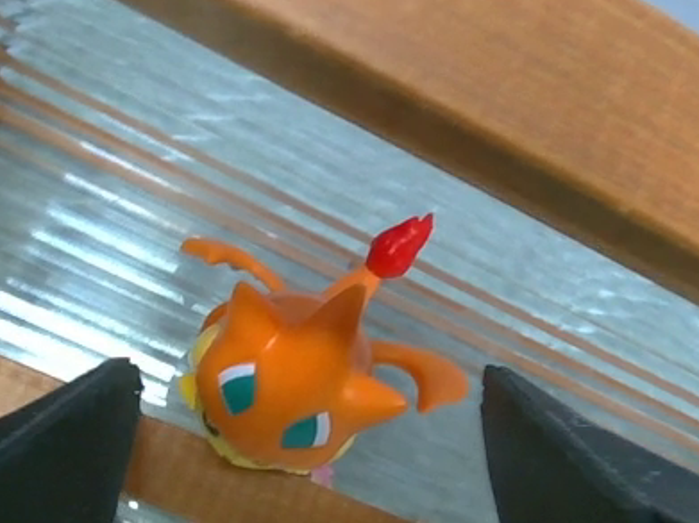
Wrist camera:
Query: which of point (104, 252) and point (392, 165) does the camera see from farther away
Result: Point (392, 165).
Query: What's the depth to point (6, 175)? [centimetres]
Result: ~32.7 cm.
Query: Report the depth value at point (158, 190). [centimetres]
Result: ~34.8 cm.
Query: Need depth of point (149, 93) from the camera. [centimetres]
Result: ~36.1 cm.
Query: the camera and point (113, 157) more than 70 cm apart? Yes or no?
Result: No.
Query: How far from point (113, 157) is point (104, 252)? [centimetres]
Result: ~4.8 cm.
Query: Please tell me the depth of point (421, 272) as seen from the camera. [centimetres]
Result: ~38.3 cm.
